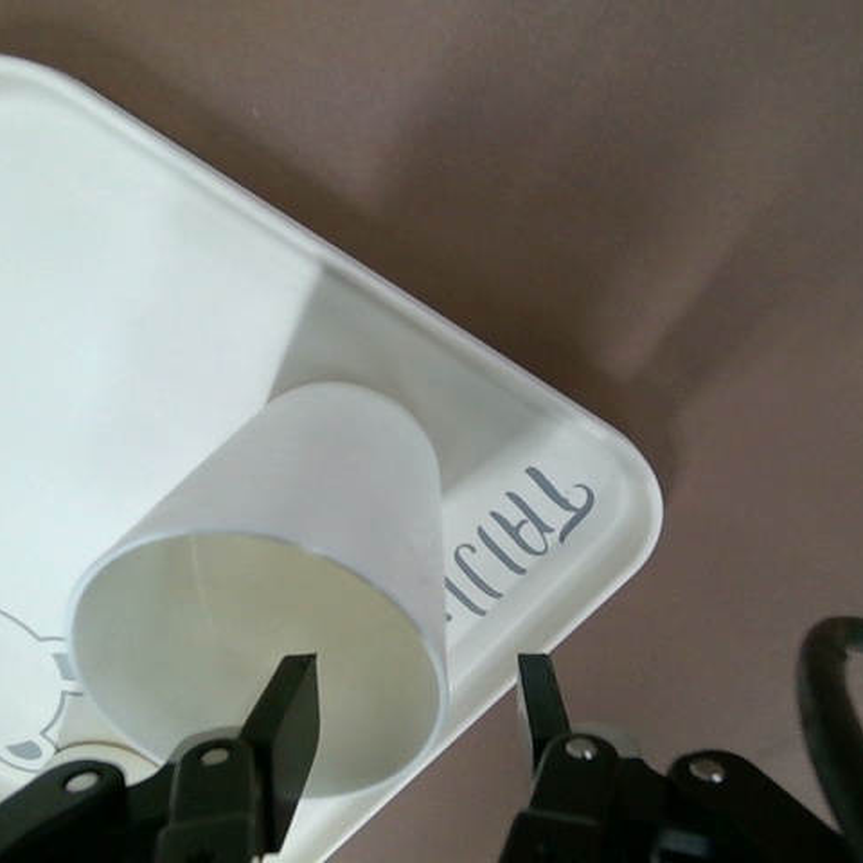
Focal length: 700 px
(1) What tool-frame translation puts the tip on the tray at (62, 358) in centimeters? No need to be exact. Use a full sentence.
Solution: Along the gripper's own axes, the tray at (62, 358) is offset from the fingertips by 10 centimetres left, 8 centimetres up and 4 centimetres forward.
